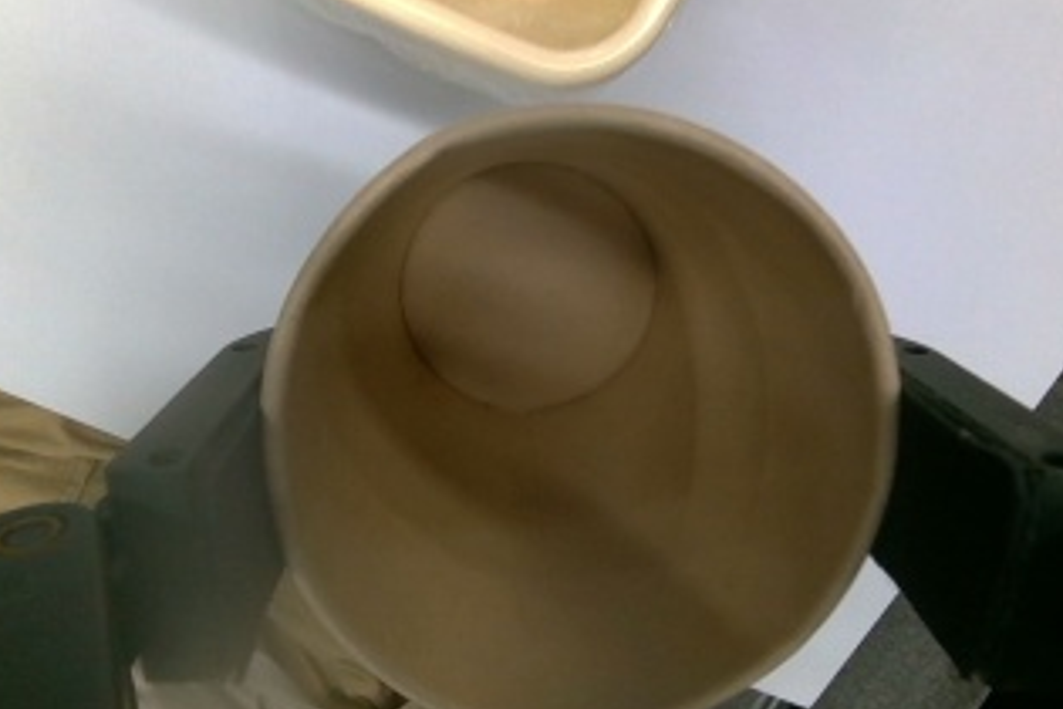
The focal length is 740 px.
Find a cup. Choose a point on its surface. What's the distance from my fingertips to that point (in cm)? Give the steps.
Where the fingertips would meet: pixel (559, 366), depth: about 11.2 cm
Cup: pixel (582, 427), depth: about 13.1 cm
Forward = object depth - fingertip depth = 13.1 - 11.2 = 1.9 cm
Right of the fingertips: about 0.5 cm
Down from the fingertips: about 1.2 cm
Total distance = sqrt(forward^2 + right^2 + down^2) = sqrt(1.9^2 + 0.5^2 + 1.2^2) = 2.3 cm
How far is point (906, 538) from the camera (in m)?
0.077
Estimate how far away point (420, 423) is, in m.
0.117
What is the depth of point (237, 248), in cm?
34.3
